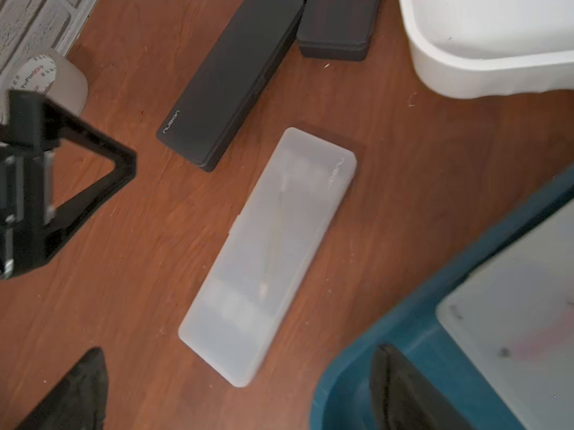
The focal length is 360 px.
### the depth at the black case at column 212, row 107? Answer in a sentence.
The z-distance from the camera to the black case at column 212, row 107 is 36.2cm.

### Need to know: does aligning with the black case at column 212, row 107 require a leftward move of the jaws?
yes

